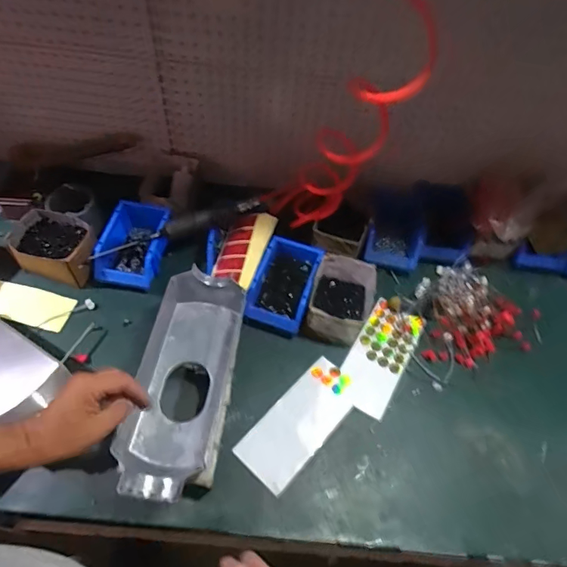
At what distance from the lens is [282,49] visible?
799 mm

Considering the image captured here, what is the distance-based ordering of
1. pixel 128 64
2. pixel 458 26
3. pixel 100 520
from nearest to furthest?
pixel 100 520, pixel 458 26, pixel 128 64

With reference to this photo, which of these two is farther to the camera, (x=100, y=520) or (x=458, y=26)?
(x=458, y=26)

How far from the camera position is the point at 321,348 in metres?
0.838

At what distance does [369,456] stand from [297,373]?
19.0cm

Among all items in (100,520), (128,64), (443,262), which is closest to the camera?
(100,520)

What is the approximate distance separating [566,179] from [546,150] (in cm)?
17.3

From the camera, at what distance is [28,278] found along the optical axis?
88.9 cm

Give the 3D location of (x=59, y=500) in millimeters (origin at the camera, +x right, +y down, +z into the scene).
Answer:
(-358, 346, 680)

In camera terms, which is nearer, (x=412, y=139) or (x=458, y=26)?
(x=458, y=26)

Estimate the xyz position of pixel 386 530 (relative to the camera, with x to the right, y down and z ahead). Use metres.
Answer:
(0.162, 0.387, 0.668)

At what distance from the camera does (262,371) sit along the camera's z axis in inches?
31.58

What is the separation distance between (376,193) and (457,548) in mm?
735

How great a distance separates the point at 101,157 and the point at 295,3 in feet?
1.824

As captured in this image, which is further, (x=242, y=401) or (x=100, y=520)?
(x=242, y=401)

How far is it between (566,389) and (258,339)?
61.8 centimetres

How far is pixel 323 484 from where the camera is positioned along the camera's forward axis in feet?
2.309

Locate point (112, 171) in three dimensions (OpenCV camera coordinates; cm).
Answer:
(-41.2, -27.0, 102.4)

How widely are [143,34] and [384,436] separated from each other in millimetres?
845

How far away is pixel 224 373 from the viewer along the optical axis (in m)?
0.726

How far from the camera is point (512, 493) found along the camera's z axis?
27.91 inches

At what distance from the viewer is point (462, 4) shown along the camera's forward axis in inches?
27.74

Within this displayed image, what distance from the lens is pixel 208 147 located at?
98.1 centimetres
